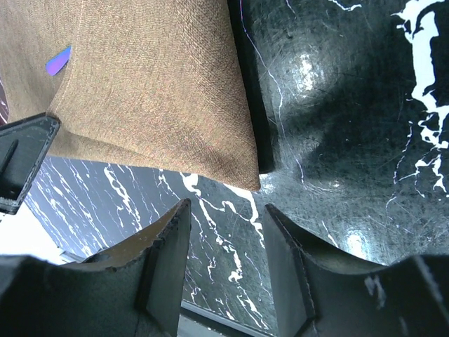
What's the forward offset of the napkin at (176, 98) from the fingertips along the tool axis? Answer in centimetres. 5.5
Would lining up on the napkin at (176, 98) mean heading right? Answer yes or no. no
